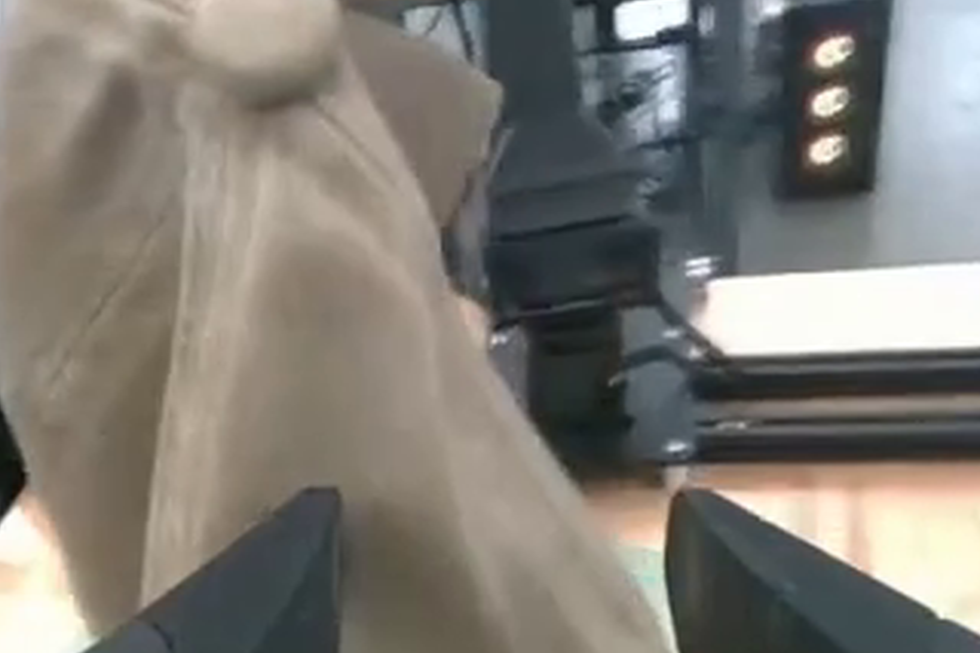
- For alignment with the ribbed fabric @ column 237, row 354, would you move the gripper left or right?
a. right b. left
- b
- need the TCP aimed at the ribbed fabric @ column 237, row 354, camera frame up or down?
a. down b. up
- b
